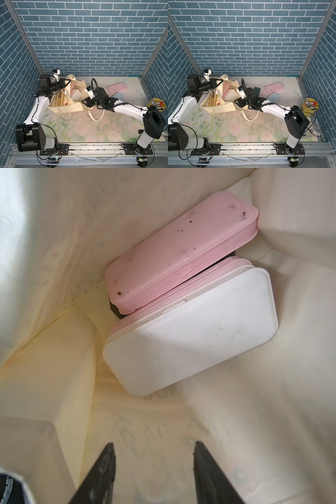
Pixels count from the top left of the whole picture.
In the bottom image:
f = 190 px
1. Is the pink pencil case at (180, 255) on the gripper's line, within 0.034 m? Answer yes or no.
no
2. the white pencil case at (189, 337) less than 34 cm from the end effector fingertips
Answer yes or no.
yes
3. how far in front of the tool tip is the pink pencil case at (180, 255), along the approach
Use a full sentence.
Counting only the direction the gripper points, the pink pencil case at (180, 255) is ahead of the jaw tips by 18.2 cm.
